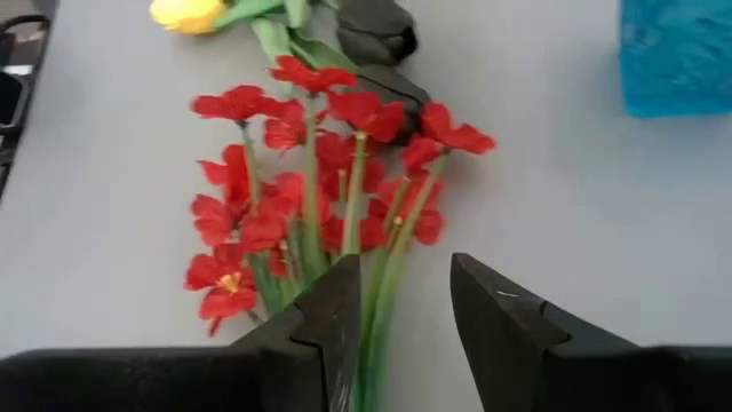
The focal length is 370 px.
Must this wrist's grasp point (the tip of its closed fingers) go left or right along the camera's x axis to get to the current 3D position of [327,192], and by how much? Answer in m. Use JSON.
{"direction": "left", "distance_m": 0.031}

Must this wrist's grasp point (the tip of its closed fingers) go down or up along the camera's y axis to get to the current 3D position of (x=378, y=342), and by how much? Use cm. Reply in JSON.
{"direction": "down", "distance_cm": 3.9}

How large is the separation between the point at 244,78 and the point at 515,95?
16.8cm

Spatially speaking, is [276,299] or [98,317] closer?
[276,299]

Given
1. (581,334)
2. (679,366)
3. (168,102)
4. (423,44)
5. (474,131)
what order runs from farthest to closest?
1. (168,102)
2. (423,44)
3. (474,131)
4. (581,334)
5. (679,366)

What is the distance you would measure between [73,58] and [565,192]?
14.67 inches

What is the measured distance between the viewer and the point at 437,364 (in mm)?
162

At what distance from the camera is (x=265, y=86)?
0.236 meters

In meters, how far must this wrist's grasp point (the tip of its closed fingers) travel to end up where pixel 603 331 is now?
0.054

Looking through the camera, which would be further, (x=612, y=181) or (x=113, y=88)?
(x=113, y=88)

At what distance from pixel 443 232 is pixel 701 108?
0.119 m

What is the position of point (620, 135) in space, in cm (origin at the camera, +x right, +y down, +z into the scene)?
(11.4, -3.4, 17.0)

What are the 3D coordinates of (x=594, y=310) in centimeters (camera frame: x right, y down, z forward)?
(9.1, 4.2, 15.2)

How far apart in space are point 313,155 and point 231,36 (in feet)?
0.498

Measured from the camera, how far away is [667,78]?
141 mm

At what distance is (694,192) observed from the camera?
15.5cm

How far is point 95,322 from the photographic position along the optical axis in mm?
216

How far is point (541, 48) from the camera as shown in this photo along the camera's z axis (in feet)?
0.635

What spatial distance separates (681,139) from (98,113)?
1.165 feet

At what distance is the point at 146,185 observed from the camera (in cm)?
23.7

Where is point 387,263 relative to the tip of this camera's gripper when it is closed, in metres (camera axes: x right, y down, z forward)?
(-0.004, 0.006, 0.062)

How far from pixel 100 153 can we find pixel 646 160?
0.326 meters

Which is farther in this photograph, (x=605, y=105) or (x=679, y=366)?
(x=605, y=105)

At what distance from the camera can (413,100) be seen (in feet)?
0.553

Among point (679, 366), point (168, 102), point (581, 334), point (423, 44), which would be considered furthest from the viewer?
point (168, 102)

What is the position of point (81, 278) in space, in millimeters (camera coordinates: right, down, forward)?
(-180, 43, 229)

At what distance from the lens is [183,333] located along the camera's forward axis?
0.652 ft
